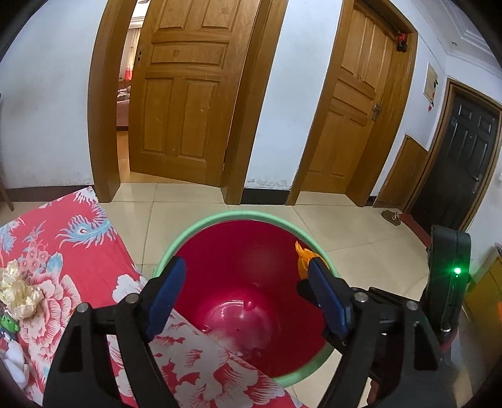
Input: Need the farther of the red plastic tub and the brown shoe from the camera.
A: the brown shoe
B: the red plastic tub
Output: A
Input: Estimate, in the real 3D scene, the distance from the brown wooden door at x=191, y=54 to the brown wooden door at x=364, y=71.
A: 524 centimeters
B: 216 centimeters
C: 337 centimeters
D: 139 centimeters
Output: D
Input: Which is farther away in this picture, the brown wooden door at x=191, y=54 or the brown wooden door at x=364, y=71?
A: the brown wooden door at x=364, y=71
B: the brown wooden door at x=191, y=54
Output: A
